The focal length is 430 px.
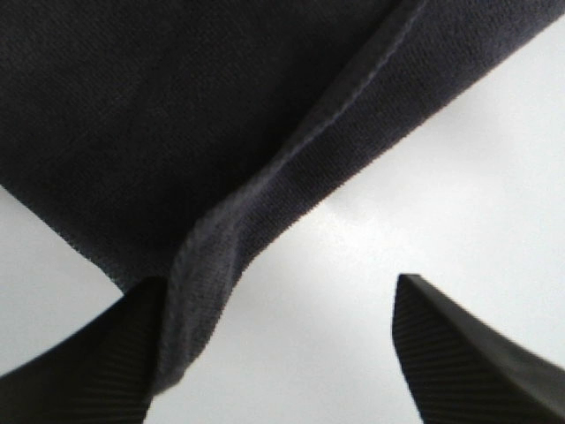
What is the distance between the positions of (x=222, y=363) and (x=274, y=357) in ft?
0.070

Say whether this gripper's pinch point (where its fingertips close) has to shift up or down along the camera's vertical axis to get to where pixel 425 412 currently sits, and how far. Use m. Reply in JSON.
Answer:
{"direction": "down", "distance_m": 0.019}

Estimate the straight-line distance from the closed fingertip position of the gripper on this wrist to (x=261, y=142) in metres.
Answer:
0.047

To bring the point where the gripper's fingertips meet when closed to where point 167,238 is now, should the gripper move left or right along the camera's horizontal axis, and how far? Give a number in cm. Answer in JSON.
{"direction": "left", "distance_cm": 3.5}

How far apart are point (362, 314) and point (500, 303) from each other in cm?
6.0

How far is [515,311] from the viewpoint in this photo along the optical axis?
188mm

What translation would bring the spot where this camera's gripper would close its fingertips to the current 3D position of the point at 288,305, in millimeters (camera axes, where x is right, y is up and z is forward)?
(3, -12, 50)

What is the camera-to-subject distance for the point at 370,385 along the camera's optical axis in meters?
0.196

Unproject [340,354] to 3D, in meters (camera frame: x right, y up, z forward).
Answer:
(0.025, -0.069, 0.186)

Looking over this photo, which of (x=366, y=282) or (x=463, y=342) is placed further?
(x=366, y=282)

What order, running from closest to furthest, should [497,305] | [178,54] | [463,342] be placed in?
[463,342] < [178,54] < [497,305]

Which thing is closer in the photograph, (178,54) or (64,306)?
(178,54)

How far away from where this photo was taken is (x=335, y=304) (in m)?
0.174

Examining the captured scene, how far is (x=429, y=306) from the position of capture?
98 mm

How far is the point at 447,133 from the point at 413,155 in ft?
0.042

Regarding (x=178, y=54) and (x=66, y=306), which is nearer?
(x=178, y=54)

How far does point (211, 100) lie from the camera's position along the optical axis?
0.404 feet

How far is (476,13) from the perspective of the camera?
0.390ft

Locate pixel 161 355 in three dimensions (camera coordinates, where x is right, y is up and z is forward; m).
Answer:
(-0.030, -0.041, 0.112)

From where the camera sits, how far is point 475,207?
0.163 meters

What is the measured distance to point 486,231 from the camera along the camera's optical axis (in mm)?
168

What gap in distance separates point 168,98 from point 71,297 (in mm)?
84

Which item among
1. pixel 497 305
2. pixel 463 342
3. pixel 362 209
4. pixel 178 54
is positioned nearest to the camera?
pixel 463 342

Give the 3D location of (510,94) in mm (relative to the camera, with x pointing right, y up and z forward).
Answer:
(76, 32, 146)

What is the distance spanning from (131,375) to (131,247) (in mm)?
50

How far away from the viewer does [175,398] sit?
184 millimetres
